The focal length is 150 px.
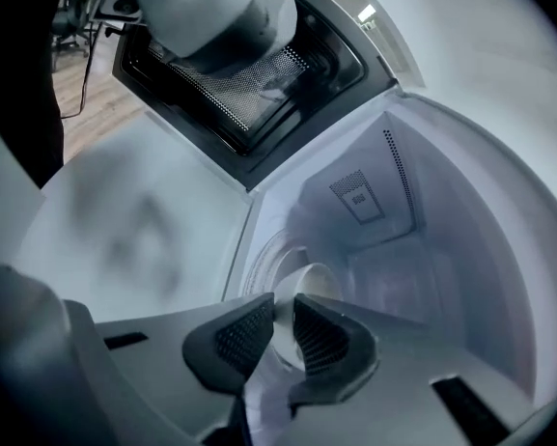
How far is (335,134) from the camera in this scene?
13.7 centimetres

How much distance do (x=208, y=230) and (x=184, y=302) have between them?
0.092m

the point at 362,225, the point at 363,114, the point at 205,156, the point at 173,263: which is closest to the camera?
the point at 363,114

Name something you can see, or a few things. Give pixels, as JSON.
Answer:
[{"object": "small white bowl", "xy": [313, 282]}]

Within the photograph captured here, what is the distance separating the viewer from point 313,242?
0.786ft

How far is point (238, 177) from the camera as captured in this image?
0.218 metres

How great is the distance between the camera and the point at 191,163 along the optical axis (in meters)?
0.195

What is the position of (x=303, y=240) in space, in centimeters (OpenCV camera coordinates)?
(3.9, 2.8, 22.1)

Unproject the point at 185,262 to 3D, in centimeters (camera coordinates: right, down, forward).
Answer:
(-10.7, 4.4, 15.1)

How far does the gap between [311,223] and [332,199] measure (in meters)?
0.055

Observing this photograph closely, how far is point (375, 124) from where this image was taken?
4.29 inches

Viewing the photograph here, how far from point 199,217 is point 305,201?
0.154 metres

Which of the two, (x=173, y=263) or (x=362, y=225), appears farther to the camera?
(x=362, y=225)

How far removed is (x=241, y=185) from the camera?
9.02 inches

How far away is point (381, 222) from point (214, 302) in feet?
1.032

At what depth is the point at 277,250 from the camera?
18.0 cm

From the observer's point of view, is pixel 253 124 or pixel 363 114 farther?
pixel 253 124

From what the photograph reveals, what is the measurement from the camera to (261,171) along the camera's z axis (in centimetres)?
20.3
